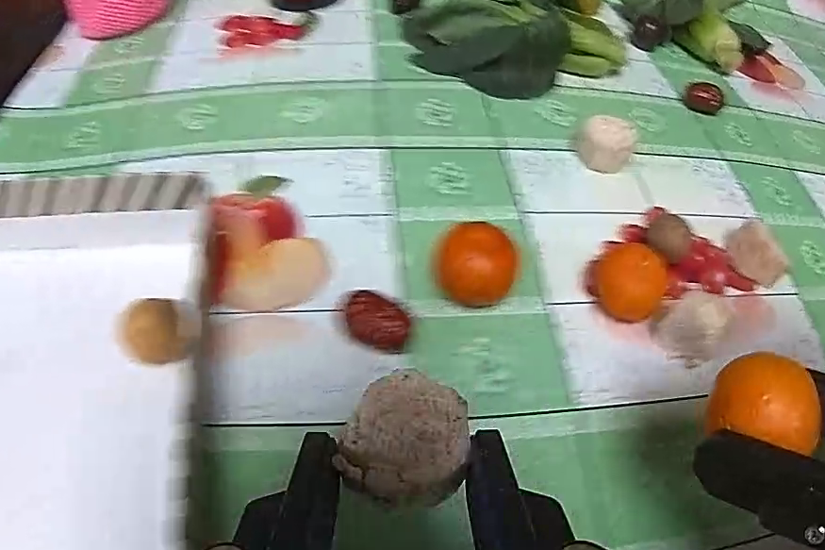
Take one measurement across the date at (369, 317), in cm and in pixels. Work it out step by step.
True span ~ 2.7 cm
Endpoints: (339, 306), (410, 334)
Apparent span = sqrt((410 - 339)**2 + (334 - 306)**2) = 76 px
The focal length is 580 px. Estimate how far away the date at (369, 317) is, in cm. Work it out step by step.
Distance from the camera = focal length * true span / apparent span = 580 * 2.7 / 76 = 20.6 cm
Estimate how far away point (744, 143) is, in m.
0.304
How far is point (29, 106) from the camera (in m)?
0.294
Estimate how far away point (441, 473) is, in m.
0.111
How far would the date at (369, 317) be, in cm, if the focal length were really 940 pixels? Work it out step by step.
Distance from the camera = focal length * true span / apparent span = 940 * 2.7 / 76 = 33.4 cm
